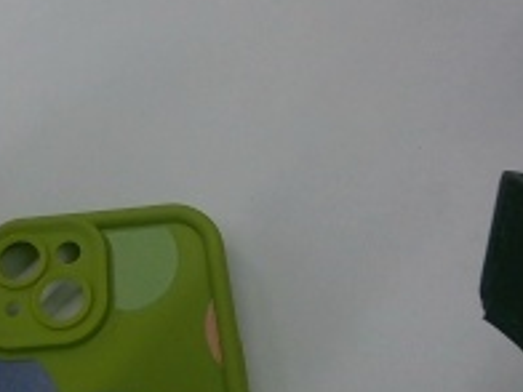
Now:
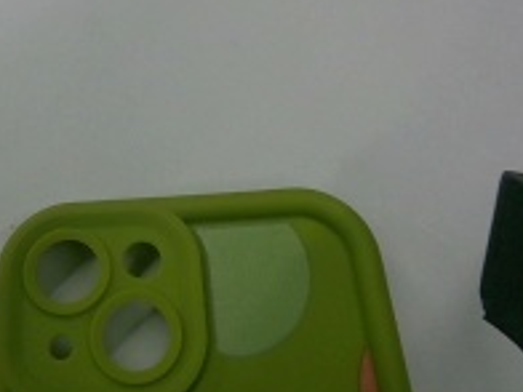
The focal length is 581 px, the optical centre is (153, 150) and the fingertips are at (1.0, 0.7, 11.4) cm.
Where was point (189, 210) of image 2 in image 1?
[100, 220]
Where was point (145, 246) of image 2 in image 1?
[71, 244]
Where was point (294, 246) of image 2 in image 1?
[169, 241]
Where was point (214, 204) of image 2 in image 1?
[117, 216]
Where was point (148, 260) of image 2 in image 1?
[75, 254]
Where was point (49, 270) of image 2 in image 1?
[12, 264]
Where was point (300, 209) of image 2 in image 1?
[173, 217]
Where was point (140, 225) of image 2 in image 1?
[67, 231]
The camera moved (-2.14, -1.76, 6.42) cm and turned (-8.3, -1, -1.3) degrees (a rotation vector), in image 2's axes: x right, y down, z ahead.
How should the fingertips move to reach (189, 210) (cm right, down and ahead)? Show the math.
Same point in image 1: (100, 220)
Lens distortion: small
Corrected for the turn = (100, 220) rotated by (8.3, 1, 1.3) degrees = (110, 134)
Disparity in x = 110 - 189 = -79 px
Pixels from centre = 110 - 153 = -43 px
Depth = (focal length * move right - pixels from centre * move ahead) / disparity = (581 * (-2.14) - (-43) * 6.42) / (-79) = (-1243.34 - (-276.06)) / (-79) = -967.28 / (-79) = 12.2 cm
Right of the camera = (x - centre x) * depth / focal length = (189 - 153) * 12.2 / 581 = 0.8 cm
Down from the camera = (y - centre y) * depth / focal length = (210 - 150) * 12.2 / 581 = 1.3 cm
From the fingertips = (right, down, depth) - fingertips = (0.8, 1.3, 12.2) - (1.0, 0.7, 11.4) = (-0.2, 0.6, 0.8) cm
Would the fingertips close on that exact spot? maybe
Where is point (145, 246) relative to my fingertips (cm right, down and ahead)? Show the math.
Same point in image 1: (71, 244)
Lens distortion: small
Corrected for the turn = (71, 244) rotated by (8.3, 1, 1.3) degrees = (81, 157)
Disparity in y = 157 - 246 = -89 px
Pixels from centre = 157 - 150 = 7 px
Depth = (focal length * move down - pixels from centre * move ahead) / disparity = (581 * (-1.76) - 7 * 6.42) / (-89) = (-1022.56 - 44.94) / (-89) = -1067.5 / (-89) = 12.0 cm
Right of the camera = (x - centre x) * depth / focal length = (145 - 153) * 12.0 / 581 = -0.2 cm
Down from the camera = (y - centre y) * depth / focal length = (246 - 150) * 12.0 / 581 = 2.0 cm
From the fingertips = (right, down, depth) - fingertips = (-0.2, 2.0, 12.0) - (1.0, 0.7, 11.4) = (-1.2, 1.3, 0.6) cm
Would the fingertips close on that exact spot? maybe
